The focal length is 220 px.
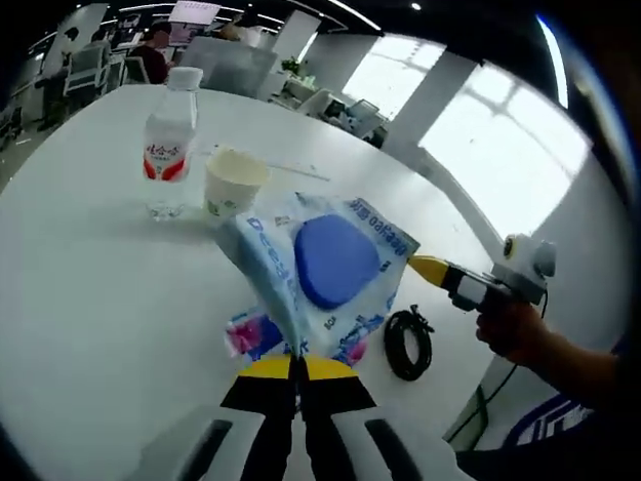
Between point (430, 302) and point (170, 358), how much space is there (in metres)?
0.384

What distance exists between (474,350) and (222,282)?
481 mm

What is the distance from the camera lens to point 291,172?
391 mm

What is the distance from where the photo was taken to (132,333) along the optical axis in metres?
0.128

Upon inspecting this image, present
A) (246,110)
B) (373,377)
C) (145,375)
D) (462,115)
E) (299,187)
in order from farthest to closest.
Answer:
1. (462,115)
2. (246,110)
3. (299,187)
4. (373,377)
5. (145,375)

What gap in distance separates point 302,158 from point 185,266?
13.30 inches

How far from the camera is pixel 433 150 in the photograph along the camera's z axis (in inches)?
86.54

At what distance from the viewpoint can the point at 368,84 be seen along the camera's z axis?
2.968m

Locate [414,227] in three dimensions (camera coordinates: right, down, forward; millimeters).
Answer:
(229, -34, 493)

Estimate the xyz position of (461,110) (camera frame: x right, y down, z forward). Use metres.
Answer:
(1.648, -1.533, 1.798)

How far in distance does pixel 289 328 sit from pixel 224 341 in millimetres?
109

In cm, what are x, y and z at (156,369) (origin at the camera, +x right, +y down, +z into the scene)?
(-14.0, 10.9, 12.1)

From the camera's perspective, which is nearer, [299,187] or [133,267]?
[133,267]

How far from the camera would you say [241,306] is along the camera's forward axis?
0.657 ft

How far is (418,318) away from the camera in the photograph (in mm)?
296

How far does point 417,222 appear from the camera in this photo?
0.525m

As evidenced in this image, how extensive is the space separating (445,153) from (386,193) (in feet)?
7.188

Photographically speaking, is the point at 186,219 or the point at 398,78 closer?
the point at 186,219

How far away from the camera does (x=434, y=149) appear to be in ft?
7.175

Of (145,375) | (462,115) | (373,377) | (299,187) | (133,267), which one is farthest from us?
(462,115)

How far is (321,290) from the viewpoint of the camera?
0.142 metres

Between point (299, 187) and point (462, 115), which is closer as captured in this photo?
point (299, 187)

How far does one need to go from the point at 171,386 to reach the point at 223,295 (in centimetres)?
10.6
